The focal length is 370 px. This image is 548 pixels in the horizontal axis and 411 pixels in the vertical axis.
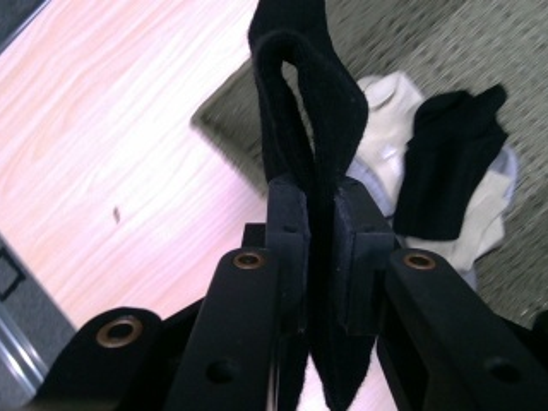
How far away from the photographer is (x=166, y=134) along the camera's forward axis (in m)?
0.377

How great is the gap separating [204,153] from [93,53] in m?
0.162

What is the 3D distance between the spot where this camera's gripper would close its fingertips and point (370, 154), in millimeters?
219

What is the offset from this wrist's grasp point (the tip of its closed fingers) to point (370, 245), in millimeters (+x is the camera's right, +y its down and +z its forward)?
(8, 7, -29)

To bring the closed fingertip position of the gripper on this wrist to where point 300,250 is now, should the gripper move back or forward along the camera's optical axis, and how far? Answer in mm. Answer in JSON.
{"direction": "back", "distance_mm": 27}

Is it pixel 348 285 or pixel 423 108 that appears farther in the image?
pixel 423 108

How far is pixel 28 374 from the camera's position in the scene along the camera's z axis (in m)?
1.133

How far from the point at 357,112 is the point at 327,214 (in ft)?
0.093

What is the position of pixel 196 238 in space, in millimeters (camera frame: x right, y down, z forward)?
(-76, 33, 369)

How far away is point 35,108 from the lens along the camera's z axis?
1.318ft

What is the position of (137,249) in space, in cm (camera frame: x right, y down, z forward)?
(-13.7, 4.4, 37.9)

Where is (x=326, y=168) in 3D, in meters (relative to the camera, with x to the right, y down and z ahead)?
(0.014, -0.010, 0.100)

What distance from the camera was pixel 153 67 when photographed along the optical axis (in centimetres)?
38.1

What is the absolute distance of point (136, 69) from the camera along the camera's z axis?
1.261ft

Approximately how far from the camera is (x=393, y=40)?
33.7 centimetres

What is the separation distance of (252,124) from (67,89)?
0.220m

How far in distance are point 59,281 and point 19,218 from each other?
8.1 cm

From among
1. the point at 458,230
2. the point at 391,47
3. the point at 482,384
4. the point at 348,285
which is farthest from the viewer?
the point at 391,47

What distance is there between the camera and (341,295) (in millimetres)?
88

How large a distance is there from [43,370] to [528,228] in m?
1.304

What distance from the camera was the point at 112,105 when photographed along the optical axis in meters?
0.387

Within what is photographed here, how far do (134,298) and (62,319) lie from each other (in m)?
0.915

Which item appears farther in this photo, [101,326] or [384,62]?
[384,62]

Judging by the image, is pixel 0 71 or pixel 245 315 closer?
pixel 245 315

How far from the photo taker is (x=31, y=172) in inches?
15.75

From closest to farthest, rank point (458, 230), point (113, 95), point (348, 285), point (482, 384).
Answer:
point (482, 384) → point (348, 285) → point (458, 230) → point (113, 95)

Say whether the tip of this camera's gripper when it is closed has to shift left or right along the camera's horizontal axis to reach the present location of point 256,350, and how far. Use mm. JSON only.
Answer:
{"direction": "left", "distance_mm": 17}
